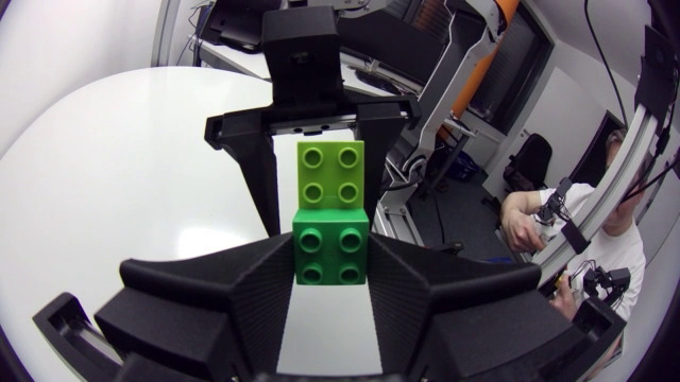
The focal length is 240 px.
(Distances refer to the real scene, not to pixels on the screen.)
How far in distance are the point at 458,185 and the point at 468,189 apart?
6.76 inches

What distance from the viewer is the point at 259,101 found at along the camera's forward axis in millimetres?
676

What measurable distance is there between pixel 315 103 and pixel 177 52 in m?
1.536

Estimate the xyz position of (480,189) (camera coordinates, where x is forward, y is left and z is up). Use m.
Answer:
(2.788, -2.049, -0.227)

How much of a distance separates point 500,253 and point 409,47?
2075 millimetres

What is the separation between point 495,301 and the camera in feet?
0.114

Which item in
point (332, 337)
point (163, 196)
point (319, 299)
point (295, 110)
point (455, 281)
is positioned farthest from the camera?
point (163, 196)

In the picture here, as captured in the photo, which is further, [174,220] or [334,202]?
[174,220]

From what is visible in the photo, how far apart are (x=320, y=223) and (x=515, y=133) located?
3953mm

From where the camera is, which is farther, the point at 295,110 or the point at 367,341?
the point at 367,341

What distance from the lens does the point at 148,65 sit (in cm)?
74.2

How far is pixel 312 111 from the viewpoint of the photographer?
160 mm

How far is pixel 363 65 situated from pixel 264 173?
216.5 cm

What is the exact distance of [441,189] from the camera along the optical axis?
2.263m

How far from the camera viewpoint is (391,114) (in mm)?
153

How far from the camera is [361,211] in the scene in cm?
10.4

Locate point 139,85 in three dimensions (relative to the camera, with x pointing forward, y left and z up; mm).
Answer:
(511, 553, 255)

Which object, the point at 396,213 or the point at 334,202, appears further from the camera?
the point at 396,213

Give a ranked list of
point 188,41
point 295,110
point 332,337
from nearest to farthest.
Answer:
point 295,110 < point 332,337 < point 188,41

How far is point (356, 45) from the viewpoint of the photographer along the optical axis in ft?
5.426

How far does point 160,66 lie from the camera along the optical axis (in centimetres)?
66.0

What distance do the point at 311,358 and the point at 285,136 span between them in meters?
0.474

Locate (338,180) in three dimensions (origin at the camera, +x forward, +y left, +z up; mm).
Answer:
(110, -4, -4)
